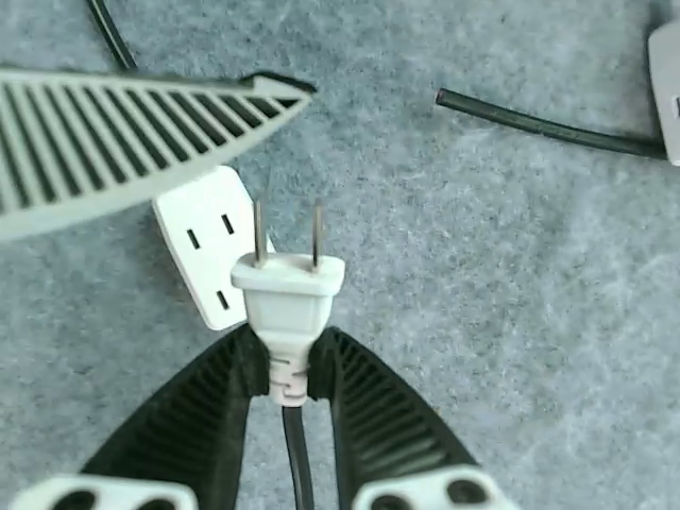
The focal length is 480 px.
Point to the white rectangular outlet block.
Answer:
(202, 255)

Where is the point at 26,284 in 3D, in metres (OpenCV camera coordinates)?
(-0.117, 0.013, 0.185)

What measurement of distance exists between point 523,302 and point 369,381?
12.2cm

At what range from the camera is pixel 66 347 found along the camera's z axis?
190 mm

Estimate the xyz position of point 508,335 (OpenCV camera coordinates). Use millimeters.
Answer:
(74, 35, 204)

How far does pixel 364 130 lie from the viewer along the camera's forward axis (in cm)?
19.0

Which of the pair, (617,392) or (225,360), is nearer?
(225,360)

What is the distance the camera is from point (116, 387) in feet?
0.635

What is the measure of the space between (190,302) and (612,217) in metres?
0.177

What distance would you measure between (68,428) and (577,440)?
214 mm

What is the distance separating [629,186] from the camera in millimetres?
201

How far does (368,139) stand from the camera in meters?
0.190

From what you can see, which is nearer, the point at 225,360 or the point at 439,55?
the point at 225,360

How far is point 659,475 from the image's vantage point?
21.7 centimetres

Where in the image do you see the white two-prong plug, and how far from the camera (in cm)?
(288, 281), 11.7 cm

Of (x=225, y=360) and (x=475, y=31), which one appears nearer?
(x=225, y=360)

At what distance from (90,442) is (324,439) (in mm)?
94

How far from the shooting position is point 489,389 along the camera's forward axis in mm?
205

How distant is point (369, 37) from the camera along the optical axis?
186 mm
